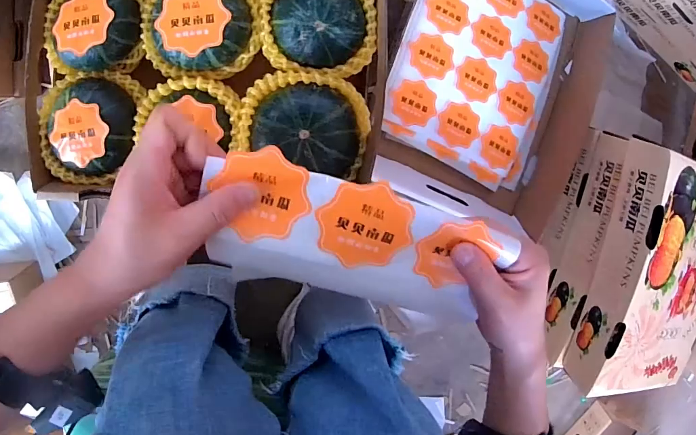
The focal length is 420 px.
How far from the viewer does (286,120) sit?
0.328m

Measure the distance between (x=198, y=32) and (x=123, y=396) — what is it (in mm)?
273

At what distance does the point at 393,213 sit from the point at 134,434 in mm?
191

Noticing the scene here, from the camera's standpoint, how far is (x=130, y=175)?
0.208 metres

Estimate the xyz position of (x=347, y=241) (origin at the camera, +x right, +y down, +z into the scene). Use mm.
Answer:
(0, 15, 260)

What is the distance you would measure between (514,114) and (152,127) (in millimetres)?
473

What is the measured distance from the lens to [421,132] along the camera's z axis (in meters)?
0.524

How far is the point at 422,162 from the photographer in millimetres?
556

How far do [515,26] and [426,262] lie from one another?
1.332 feet

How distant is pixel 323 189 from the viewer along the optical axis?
24.7 cm

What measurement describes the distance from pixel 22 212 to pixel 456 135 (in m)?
0.636

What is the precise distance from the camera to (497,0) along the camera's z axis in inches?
19.06

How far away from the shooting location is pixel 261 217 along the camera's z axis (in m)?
0.250

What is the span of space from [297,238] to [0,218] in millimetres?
558

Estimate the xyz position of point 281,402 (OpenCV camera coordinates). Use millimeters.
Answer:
(-59, 175, 365)

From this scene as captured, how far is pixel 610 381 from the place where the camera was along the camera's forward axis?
1.363ft

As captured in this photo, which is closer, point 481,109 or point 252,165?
point 252,165

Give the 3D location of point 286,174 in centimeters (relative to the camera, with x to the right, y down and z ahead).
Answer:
(-3.5, -2.5, 23.9)

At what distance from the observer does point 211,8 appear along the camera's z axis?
0.288 m
